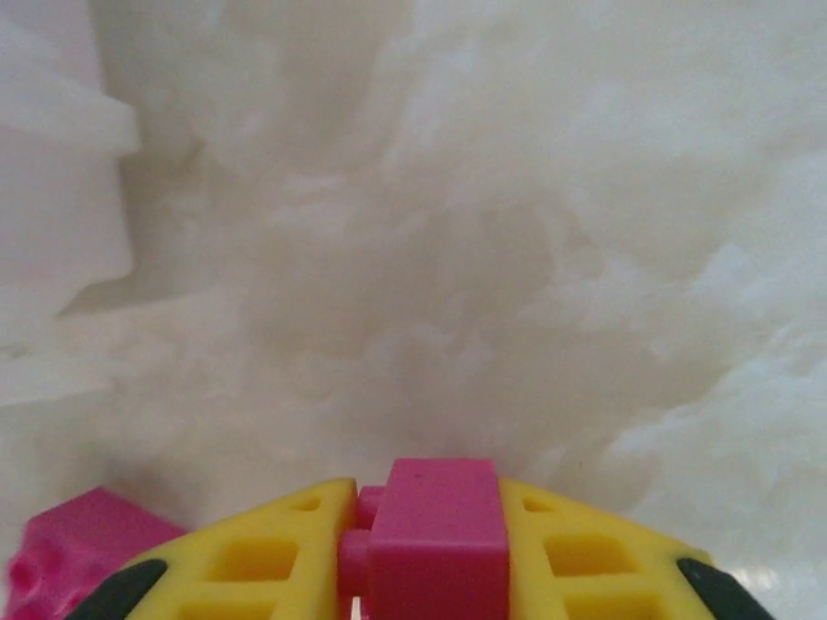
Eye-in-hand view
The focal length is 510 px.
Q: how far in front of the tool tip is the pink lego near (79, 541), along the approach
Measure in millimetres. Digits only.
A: 8
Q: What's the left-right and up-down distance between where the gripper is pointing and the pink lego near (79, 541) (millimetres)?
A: left by 73, then down by 19
